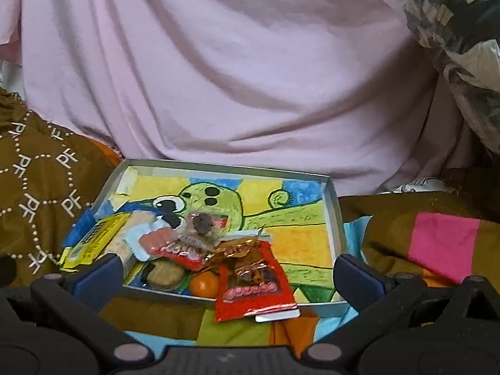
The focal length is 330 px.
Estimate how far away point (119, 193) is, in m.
0.506
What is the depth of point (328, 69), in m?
0.487
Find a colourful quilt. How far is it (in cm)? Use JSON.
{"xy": [444, 246], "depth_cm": 32.4}
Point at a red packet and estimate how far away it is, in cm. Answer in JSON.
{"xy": [255, 284], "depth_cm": 32.9}
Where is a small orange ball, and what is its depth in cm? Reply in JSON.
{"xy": [205, 285], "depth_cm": 34.9}
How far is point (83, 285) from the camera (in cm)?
9.8
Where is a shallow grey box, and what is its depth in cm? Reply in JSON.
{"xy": [335, 220], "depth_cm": 45.5}
